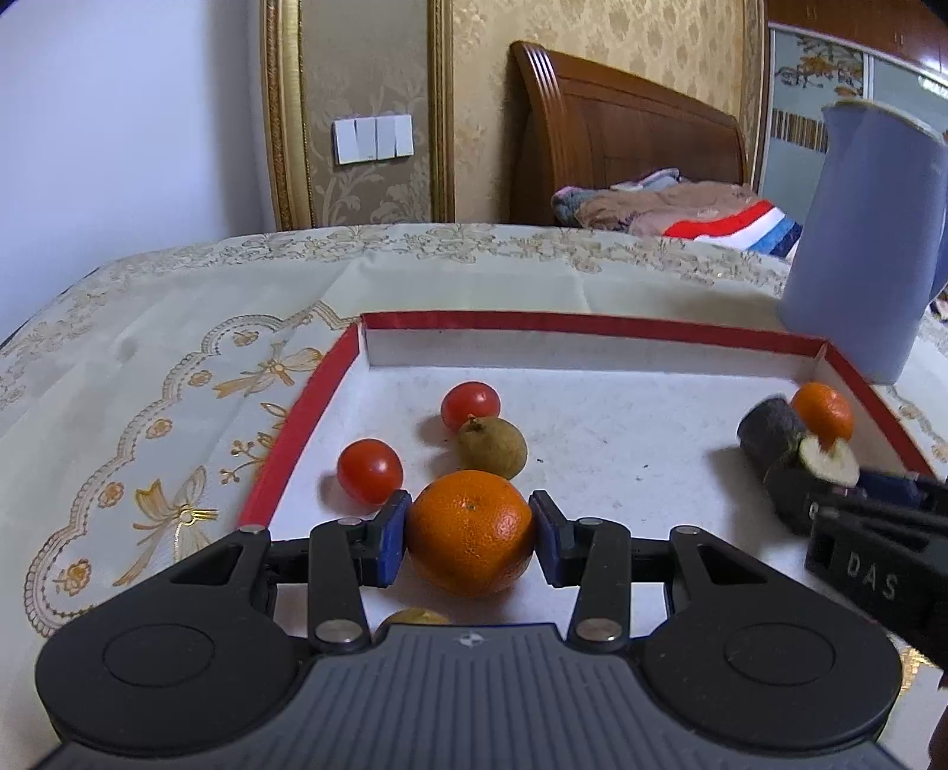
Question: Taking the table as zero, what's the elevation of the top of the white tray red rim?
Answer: Its top is 3.2 cm up.

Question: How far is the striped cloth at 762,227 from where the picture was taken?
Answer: Close to 121.2 cm.

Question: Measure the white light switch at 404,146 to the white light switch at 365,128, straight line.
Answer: It comes to 10.1 cm.

